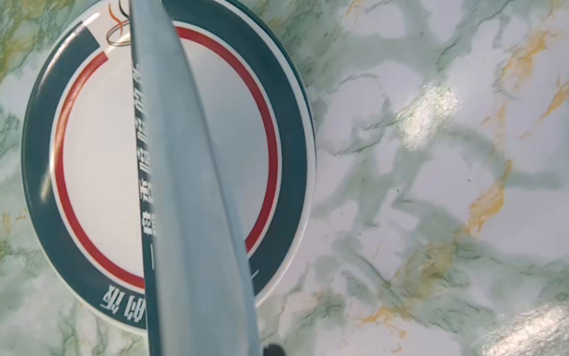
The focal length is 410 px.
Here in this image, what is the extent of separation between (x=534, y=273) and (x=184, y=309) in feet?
0.66

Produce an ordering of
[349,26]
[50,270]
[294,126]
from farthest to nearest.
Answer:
1. [50,270]
2. [349,26]
3. [294,126]

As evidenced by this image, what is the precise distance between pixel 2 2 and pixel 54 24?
50mm

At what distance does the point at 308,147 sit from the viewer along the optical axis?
198mm

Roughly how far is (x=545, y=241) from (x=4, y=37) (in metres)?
0.35

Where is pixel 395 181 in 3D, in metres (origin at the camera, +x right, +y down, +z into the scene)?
(0.056, 0.000, 0.225)

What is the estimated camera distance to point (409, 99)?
0.22 metres

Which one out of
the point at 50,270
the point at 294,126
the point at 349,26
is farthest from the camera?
the point at 50,270

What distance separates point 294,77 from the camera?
198 mm

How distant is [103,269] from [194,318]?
7.73 inches

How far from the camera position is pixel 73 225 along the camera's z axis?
241mm

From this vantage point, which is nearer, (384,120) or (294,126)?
(294,126)

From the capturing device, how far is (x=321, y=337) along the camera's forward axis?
0.799ft

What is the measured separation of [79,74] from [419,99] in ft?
0.63

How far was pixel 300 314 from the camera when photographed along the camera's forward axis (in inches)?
9.63

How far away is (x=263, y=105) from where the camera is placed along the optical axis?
209mm

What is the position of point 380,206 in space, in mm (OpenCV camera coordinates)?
(49, 13, 228)

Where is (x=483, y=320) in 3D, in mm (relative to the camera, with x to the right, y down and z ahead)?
(96, 64, 225)

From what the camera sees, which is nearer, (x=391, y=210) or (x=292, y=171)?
(x=292, y=171)

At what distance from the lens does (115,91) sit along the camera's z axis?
0.23m

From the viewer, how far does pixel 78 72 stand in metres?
0.23

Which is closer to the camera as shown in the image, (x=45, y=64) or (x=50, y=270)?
(x=45, y=64)

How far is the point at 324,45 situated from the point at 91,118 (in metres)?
0.14
